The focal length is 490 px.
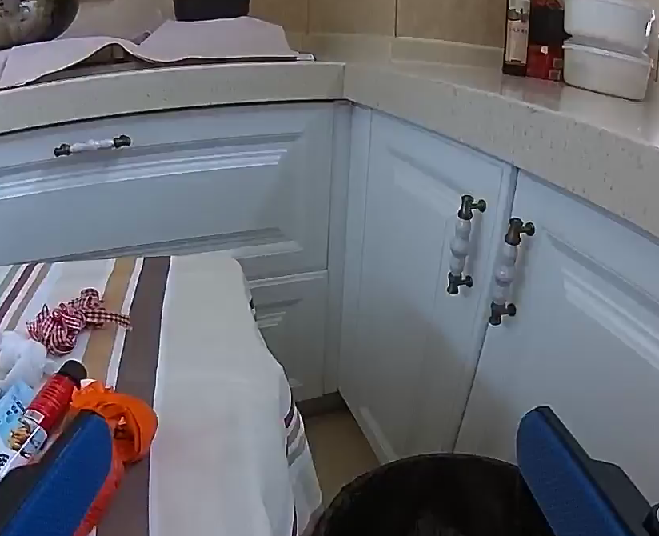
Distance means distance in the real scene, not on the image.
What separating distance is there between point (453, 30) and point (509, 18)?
11.7cm

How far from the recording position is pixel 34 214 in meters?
0.67

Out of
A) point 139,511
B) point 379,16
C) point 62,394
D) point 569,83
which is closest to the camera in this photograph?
point 139,511

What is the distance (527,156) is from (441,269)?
0.24m

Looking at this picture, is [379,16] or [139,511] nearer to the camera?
[139,511]

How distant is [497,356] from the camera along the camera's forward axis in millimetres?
535

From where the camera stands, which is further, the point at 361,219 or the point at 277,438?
the point at 361,219

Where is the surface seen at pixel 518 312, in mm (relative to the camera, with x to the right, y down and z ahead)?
(200, 46, 493)

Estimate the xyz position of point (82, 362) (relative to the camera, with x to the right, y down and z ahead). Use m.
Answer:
(-0.189, 0.072, 0.339)

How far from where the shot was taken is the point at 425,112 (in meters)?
0.56

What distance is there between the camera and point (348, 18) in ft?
3.25

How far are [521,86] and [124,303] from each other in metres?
0.55

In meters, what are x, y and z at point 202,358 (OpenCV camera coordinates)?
(-0.095, 0.067, 0.357)

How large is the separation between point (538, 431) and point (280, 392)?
265 mm

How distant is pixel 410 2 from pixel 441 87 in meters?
0.41

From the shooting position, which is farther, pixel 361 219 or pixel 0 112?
pixel 361 219

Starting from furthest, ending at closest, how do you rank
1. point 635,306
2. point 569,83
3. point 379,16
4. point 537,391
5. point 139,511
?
1. point 379,16
2. point 569,83
3. point 537,391
4. point 635,306
5. point 139,511

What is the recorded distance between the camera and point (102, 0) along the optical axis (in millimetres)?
1004

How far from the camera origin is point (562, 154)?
14.38 inches

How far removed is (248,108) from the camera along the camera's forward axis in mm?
731

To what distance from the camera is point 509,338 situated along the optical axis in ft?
1.67

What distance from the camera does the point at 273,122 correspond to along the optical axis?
757 millimetres

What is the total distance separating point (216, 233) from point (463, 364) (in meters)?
0.45
